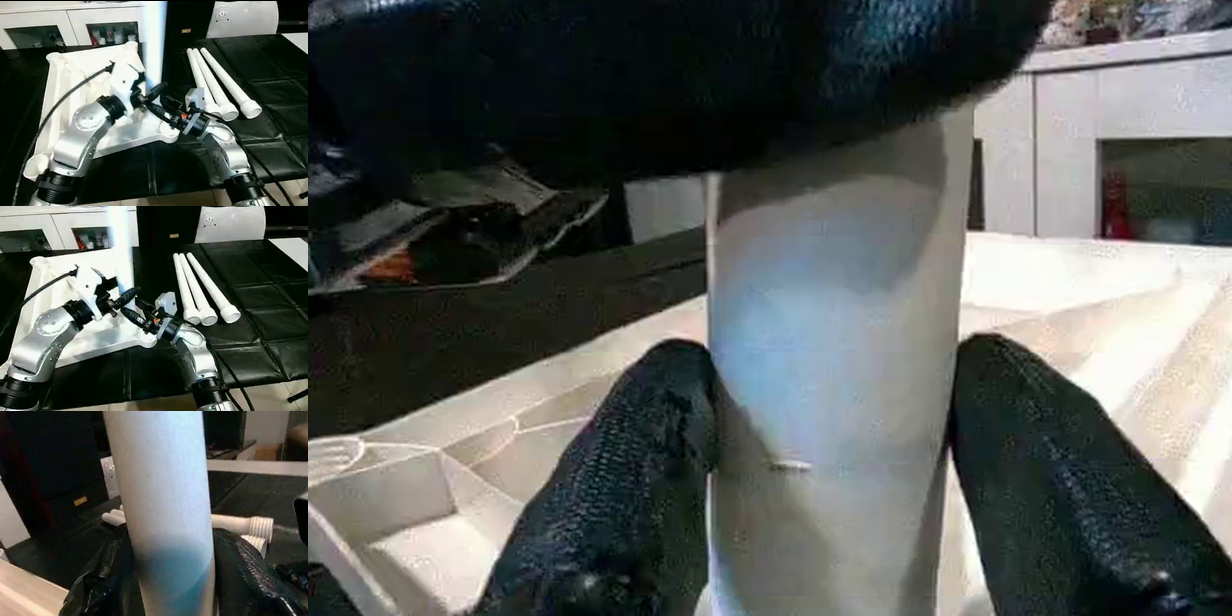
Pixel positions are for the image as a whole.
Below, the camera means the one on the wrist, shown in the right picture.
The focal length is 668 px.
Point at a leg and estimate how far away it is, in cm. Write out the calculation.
Location: (829, 401)
Edges: (718, 401), (948, 410)
Size in the image = √((948 − 718)² + (410 − 401)²) = 230 px
Actual size ≈ 3.4 cm
Depth = focal length × actual size ÷ size in the image = 668 × 3.4 ÷ 230 = 9.9 cm
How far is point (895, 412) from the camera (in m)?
0.09
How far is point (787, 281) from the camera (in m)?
0.09
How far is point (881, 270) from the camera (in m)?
0.09
